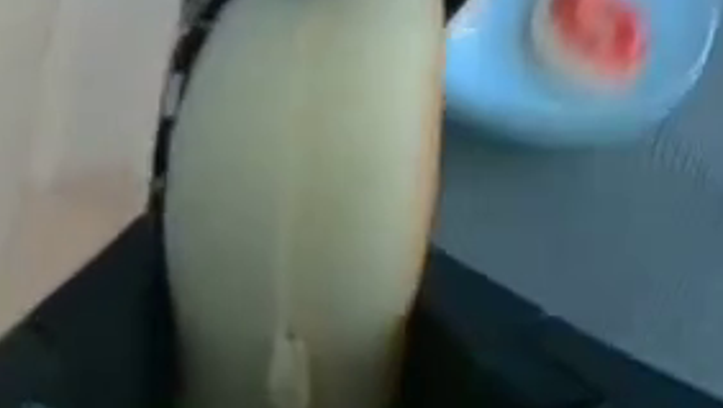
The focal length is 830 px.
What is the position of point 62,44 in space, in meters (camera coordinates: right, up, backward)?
(-0.111, 0.059, -0.293)

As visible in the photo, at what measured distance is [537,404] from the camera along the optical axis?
0.224ft

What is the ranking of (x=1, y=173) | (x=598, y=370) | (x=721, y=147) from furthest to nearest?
(x=721, y=147) → (x=1, y=173) → (x=598, y=370)

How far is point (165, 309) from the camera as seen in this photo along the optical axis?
83 millimetres

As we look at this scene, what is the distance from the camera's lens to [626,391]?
0.230 ft

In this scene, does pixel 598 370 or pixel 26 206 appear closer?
pixel 598 370

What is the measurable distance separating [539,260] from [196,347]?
0.26m

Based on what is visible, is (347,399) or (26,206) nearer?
(347,399)

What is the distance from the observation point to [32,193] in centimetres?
27.2

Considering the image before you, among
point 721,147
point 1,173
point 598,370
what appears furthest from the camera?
point 721,147

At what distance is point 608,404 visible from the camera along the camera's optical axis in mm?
68

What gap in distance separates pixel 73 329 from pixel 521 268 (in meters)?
0.28

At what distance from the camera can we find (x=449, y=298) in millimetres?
86

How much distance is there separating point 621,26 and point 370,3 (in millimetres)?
308

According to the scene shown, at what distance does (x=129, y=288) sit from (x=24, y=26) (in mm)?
244

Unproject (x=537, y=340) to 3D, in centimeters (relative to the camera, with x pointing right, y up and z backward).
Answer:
(1.5, -1.2, -7.8)

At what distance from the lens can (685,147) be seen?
0.38 metres

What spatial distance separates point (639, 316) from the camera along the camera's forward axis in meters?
0.35

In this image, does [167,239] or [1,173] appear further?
[1,173]

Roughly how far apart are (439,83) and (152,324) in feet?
0.12

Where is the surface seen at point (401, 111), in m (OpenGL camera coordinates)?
(0.003, 0.009, -0.082)

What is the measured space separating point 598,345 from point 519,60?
294mm

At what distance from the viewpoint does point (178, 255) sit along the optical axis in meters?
0.09
